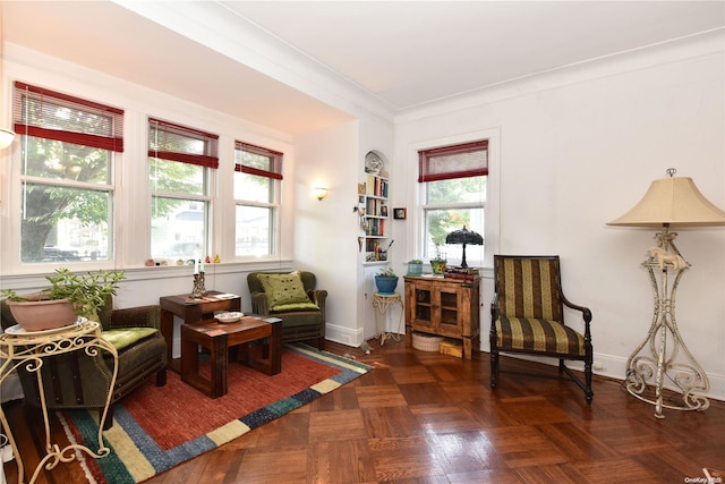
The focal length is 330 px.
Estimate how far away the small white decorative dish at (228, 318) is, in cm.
283.2
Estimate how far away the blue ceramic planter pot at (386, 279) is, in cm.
379.7
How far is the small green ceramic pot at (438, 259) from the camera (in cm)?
371.5
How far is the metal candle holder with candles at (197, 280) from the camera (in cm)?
310.0
